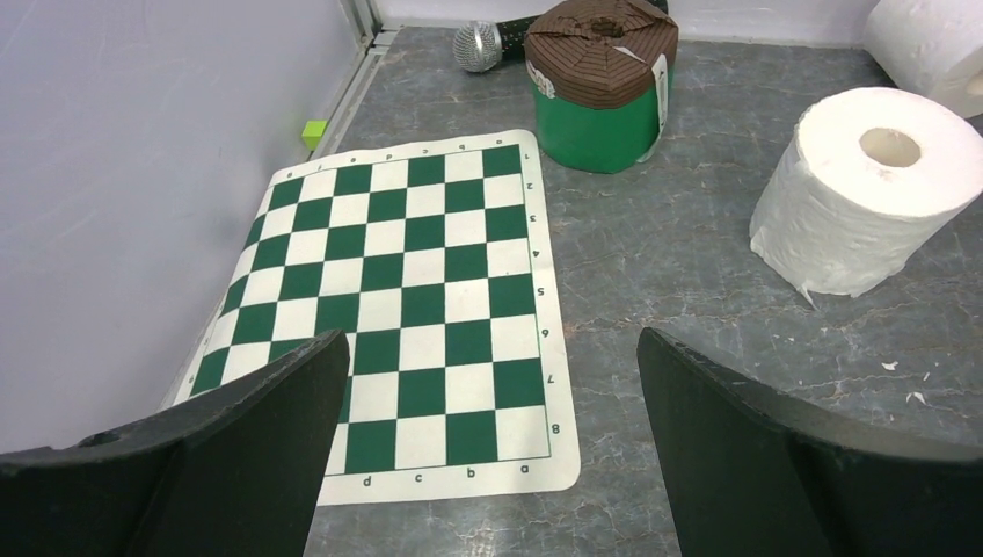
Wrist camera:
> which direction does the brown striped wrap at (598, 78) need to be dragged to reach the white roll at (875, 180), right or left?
right
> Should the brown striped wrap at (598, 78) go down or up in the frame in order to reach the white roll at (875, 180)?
down
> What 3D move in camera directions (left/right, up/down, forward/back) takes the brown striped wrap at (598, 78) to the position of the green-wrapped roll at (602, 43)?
6 millimeters right, 34 millimeters up and 16 millimeters forward
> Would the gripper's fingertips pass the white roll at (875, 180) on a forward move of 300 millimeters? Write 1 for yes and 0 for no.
1
